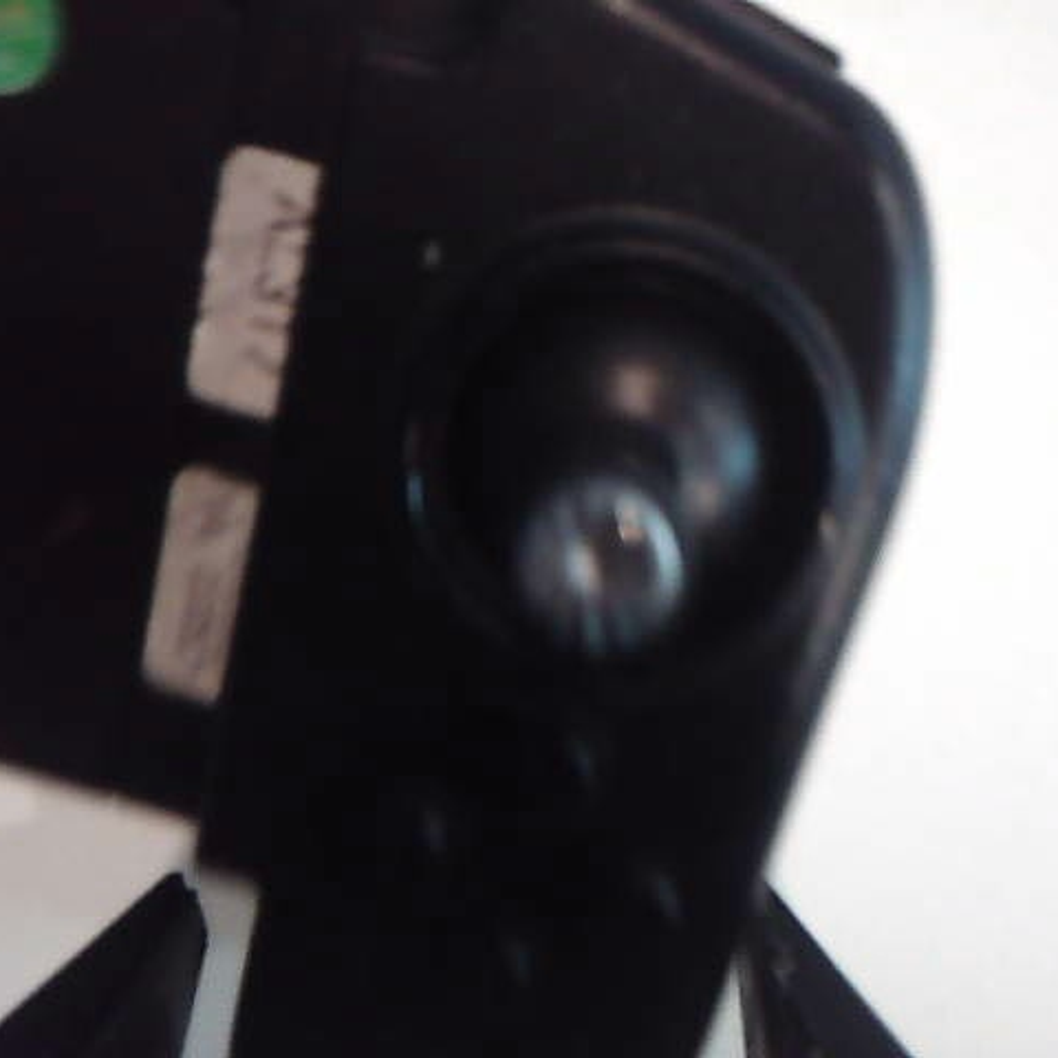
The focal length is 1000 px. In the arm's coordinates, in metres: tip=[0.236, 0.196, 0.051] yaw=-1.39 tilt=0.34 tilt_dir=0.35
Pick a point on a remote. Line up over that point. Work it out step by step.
Remote: pixel (353, 329)
Spot straight below the gripper: (472, 915)
Offset right in the picture ≈ -0.006 m
Offset up in the picture ≈ 0.055 m
Picture right, in the arm's axes = (cos(yaw), sin(yaw)) = (cos(-1.39), sin(-1.39)) = (0.180, -0.984)
Picture up, in the arm's axes = (-sin(yaw), cos(yaw)) = (0.984, 0.180)
Move = offset right * picture right + offset up * picture up = -0.006 * (0.180, -0.984) + 0.055 * (0.984, 0.180) = (0.053, 0.016) m
Goal = tip + move = (0.236, 0.196) + (0.053, 0.016) = (0.289, 0.212) m
Length of the move = sqrt(0.053^2 + 0.016^2) = 0.055 m
Already lined up (within 0.02 m)? 0.055 >= 0.02, so no
